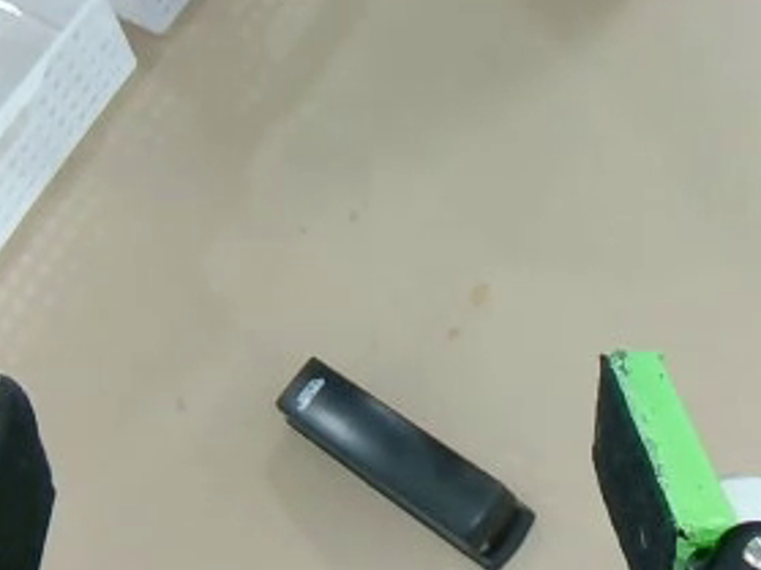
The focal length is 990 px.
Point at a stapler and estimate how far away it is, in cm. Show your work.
Position in the image: (402, 462)
Opposite edges: (293, 381), (520, 546)
Apparent size = √((520 − 293)² + (546 − 381)²) = 281 px
Actual size ≈ 11.9 cm
Depth = focal length × actual size ÷ apparent size = 990 × 11.9 ÷ 281 = 41.9 cm
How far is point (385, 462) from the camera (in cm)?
39.2
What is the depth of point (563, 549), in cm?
39.7
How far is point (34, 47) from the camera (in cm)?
58.2
